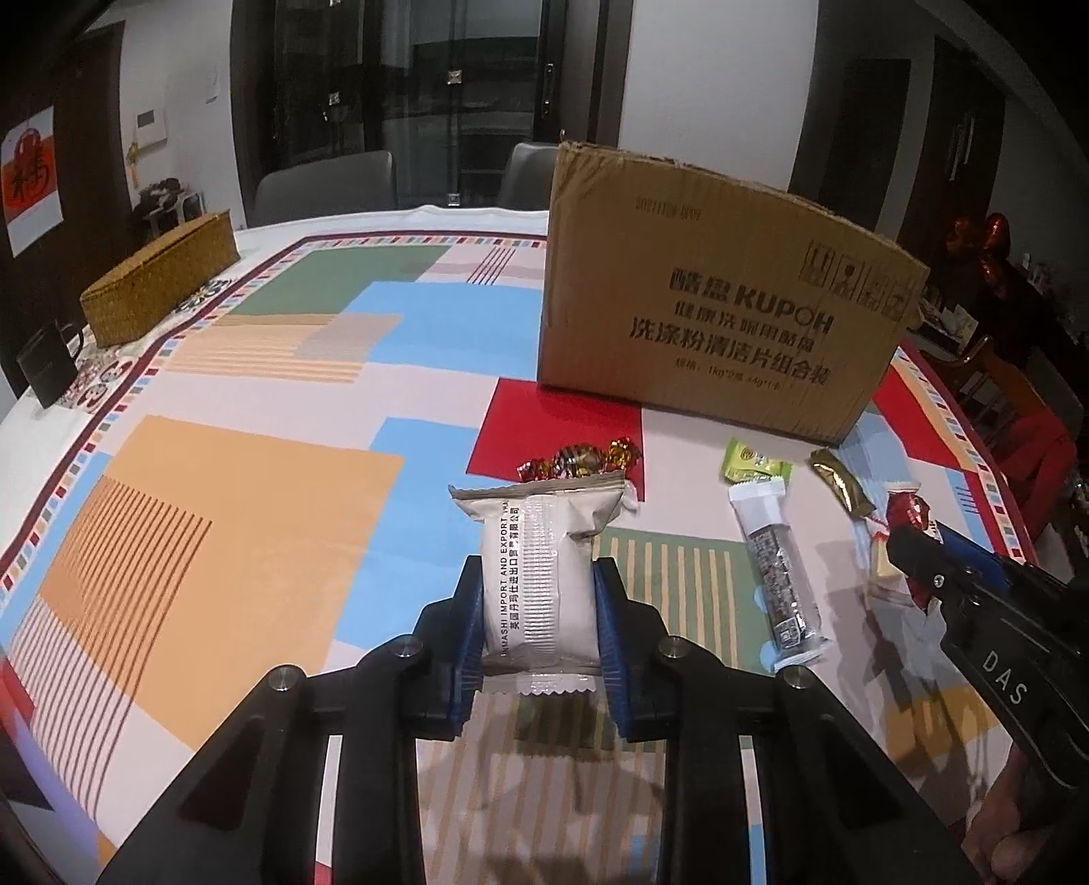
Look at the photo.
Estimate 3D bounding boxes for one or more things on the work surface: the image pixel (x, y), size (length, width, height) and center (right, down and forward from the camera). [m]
- silver snack bar: [791, 628]; [0.063, 0.017, 0.017]; [0.115, 0.070, 0.171] m

